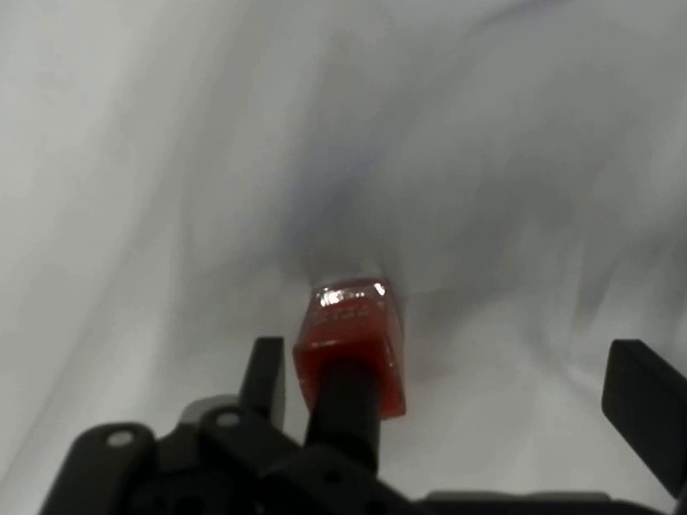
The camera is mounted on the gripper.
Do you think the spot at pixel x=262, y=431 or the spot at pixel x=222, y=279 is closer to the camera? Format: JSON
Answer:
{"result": "spot at pixel x=262, y=431"}
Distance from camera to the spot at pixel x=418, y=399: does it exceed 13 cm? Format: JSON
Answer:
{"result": true}
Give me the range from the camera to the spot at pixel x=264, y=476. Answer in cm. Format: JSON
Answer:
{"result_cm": 9.2}
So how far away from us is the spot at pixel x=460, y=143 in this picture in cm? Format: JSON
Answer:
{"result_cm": 17.8}
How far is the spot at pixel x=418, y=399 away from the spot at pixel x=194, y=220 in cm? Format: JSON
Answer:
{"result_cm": 9.5}
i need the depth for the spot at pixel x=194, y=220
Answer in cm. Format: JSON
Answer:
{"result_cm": 18.9}
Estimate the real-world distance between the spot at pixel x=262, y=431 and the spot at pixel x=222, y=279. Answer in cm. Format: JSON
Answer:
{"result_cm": 9.1}
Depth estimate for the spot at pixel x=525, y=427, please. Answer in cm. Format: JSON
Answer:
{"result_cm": 20.4}
